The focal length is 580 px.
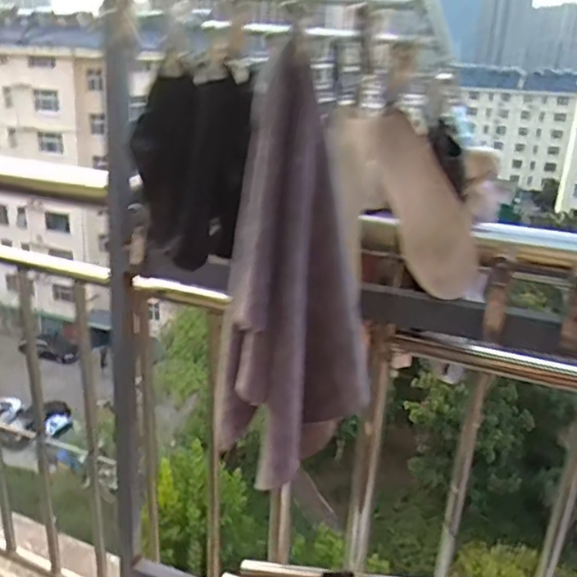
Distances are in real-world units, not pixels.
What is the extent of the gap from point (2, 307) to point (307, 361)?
861mm

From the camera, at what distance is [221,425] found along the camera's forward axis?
0.606m

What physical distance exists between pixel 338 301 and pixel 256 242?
0.100 m

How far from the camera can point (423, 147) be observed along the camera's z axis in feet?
2.204

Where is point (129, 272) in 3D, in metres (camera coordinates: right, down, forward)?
(-0.244, -0.025, 0.890)

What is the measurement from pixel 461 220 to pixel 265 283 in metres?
0.320

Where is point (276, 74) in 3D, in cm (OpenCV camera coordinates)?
(-1.0, -18.1, 49.1)

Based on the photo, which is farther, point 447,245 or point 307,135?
point 447,245

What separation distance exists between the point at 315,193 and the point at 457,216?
272 mm

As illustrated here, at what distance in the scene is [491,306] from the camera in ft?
2.216

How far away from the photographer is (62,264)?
103.6cm

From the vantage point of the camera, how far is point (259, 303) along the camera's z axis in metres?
0.512

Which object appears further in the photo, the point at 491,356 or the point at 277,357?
the point at 491,356

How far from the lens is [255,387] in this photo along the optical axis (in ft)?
1.803

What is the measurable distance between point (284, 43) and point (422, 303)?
35.4cm

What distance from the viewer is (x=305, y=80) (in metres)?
0.504

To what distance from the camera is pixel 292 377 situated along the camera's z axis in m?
0.556

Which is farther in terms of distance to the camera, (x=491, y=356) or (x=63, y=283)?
(x=63, y=283)

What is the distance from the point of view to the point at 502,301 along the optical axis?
0.670 metres

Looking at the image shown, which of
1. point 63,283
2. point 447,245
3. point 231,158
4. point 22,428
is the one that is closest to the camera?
point 231,158

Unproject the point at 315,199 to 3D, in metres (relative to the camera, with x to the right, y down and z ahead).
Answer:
(0.024, -0.079, 0.516)

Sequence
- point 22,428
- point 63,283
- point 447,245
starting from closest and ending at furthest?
1. point 447,245
2. point 63,283
3. point 22,428

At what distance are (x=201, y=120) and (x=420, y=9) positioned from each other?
259mm
